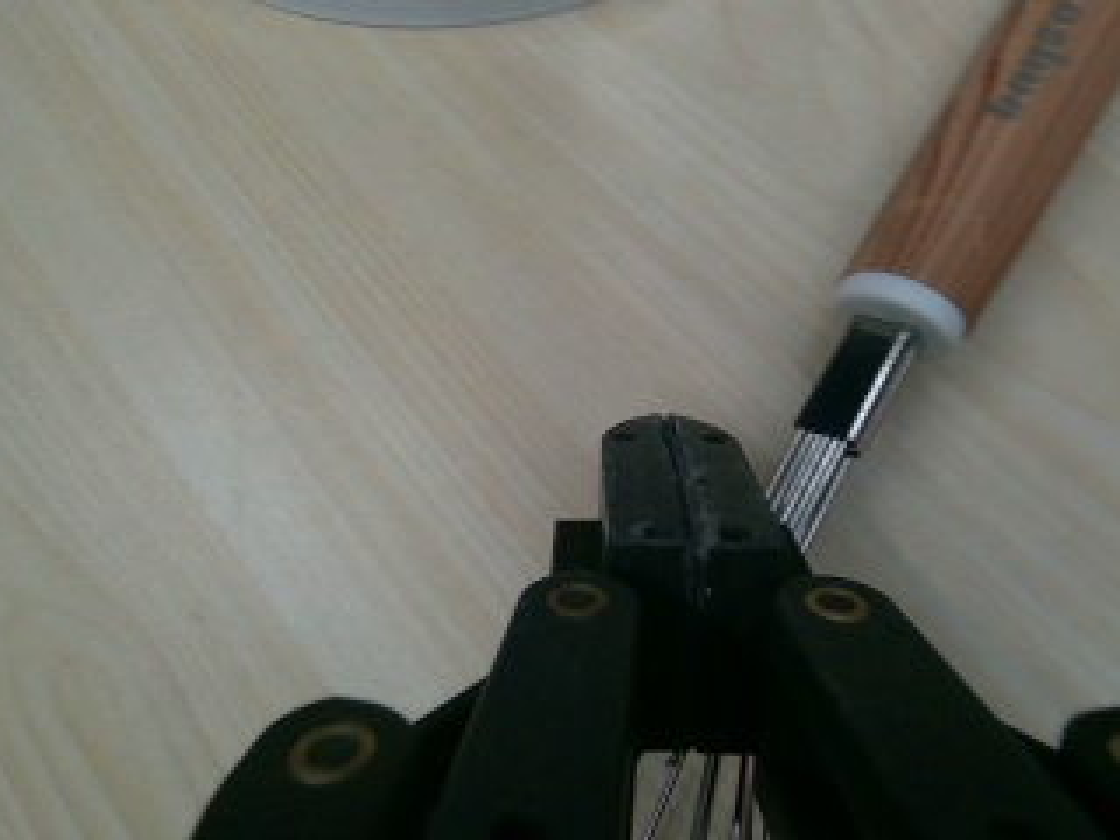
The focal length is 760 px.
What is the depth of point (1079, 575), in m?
0.119
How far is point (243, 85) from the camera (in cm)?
15.4
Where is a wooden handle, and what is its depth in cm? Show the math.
Location: (967, 201)
Endpoints: (950, 102), (1064, 171)
Apparent size = √((1064 - 950)² + (171 - 102)²) = 133 px
Real size ≈ 2.1 cm
Distance = focal length × real size / apparent size = 760 × 2.1 / 133 = 12.0 cm
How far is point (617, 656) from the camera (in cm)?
6.3
